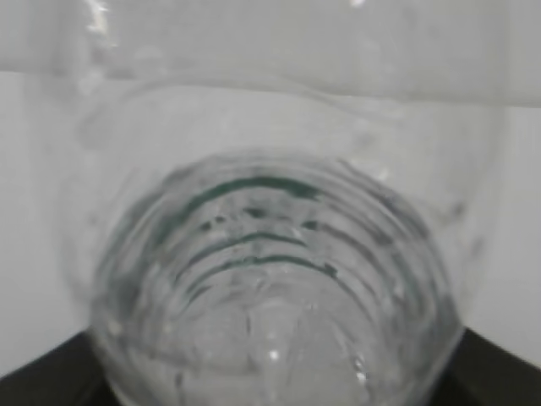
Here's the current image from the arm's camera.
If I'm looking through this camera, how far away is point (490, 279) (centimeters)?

It's roughly 21.6 cm from the lens.

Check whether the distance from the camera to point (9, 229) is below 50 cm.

yes

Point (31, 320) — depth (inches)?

Depth: 7.7 in.

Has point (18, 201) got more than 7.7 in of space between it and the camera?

yes

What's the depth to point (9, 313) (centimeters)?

Estimated at 20.0 cm.

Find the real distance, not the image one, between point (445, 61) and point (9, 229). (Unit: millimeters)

About 356 mm.

